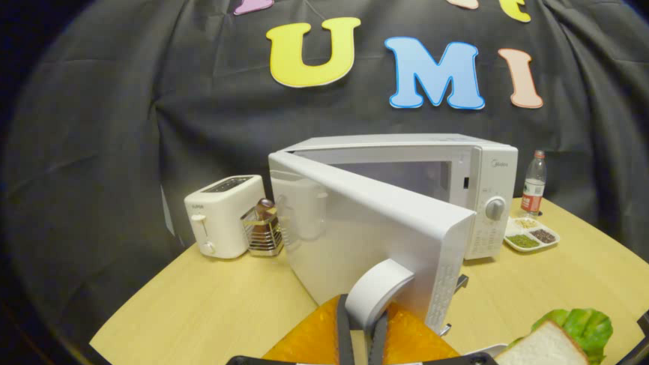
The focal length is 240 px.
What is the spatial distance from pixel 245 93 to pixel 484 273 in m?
0.919

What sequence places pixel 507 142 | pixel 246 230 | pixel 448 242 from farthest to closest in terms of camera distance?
1. pixel 507 142
2. pixel 246 230
3. pixel 448 242

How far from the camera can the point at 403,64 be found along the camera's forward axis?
0.715m

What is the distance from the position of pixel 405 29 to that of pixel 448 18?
216mm

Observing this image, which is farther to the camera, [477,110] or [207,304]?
[477,110]

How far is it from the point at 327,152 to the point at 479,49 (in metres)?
0.849

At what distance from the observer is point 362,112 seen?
2.536 feet

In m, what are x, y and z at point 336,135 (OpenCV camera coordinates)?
(0.037, -0.183, 0.801)

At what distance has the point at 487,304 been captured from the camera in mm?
278

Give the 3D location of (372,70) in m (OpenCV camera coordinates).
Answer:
(0.154, -0.440, 0.734)

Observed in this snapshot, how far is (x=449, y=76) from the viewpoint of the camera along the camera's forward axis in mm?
706

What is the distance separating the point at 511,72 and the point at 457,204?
31.76 inches

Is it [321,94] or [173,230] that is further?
[173,230]

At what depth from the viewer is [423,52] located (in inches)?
27.33

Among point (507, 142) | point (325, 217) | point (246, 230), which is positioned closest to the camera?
point (325, 217)

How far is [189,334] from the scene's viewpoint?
270 mm

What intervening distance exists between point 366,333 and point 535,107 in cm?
112.2

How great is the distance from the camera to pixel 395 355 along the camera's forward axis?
7.0 cm

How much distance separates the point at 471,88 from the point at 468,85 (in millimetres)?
17

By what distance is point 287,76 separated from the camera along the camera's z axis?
754 mm

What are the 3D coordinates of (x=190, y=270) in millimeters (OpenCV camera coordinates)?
(-330, 230, 476)

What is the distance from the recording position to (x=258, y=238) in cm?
54.3

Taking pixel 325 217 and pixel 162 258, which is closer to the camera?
pixel 325 217
